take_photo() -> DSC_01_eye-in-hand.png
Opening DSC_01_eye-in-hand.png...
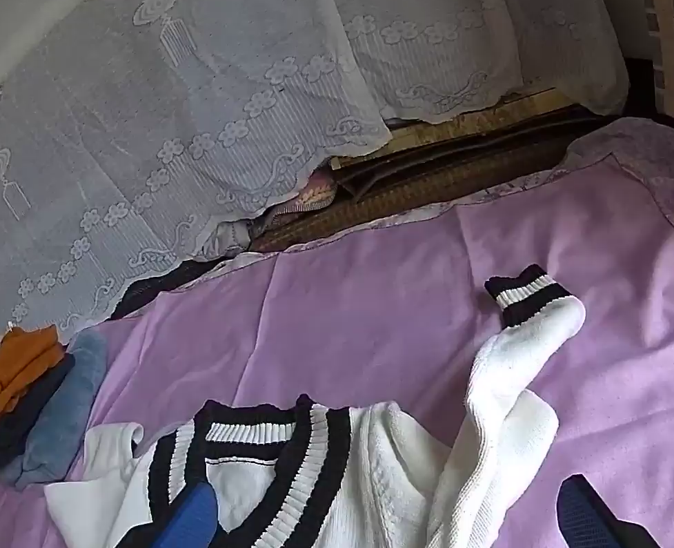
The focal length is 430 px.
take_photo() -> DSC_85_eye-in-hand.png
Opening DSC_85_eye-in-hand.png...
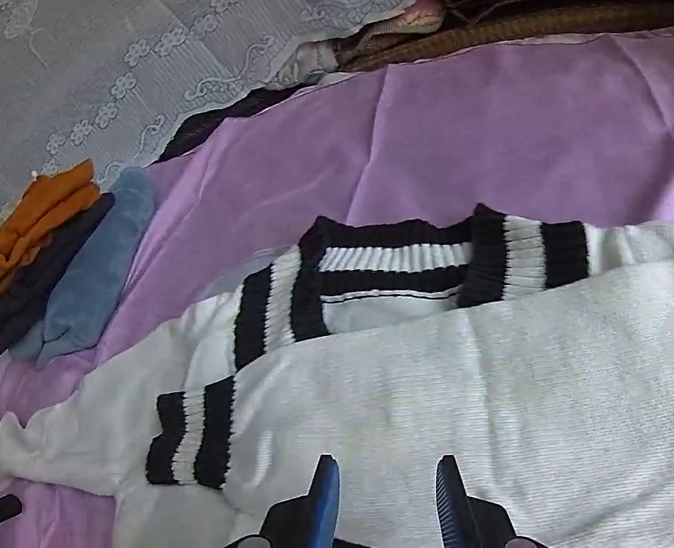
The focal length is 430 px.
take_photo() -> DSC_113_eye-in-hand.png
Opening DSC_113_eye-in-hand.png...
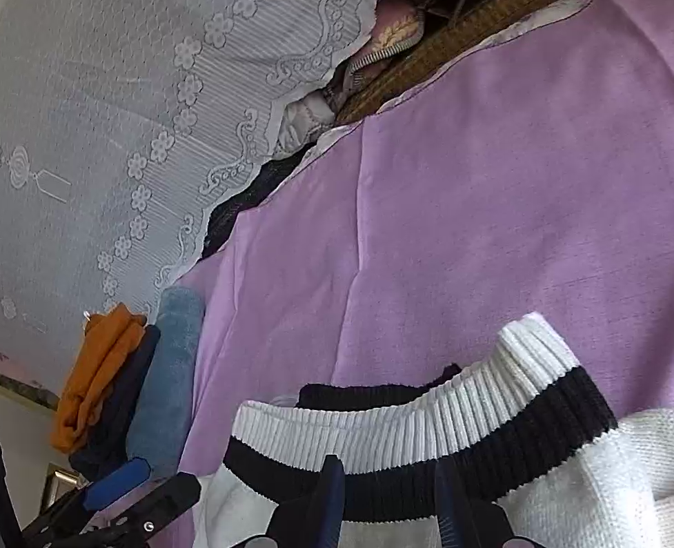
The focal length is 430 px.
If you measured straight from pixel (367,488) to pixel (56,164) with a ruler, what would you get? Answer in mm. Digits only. 740
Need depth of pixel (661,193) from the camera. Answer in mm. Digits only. 157
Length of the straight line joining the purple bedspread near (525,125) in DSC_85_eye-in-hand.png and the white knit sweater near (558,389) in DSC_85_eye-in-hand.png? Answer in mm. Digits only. 243
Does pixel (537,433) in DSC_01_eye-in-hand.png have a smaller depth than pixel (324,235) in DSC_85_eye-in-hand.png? yes
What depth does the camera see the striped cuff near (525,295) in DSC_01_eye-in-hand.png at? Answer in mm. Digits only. 355
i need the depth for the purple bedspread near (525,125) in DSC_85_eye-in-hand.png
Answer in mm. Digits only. 312
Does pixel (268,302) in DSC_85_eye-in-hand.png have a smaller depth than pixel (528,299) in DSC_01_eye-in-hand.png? yes
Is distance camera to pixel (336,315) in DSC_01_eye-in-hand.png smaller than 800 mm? yes
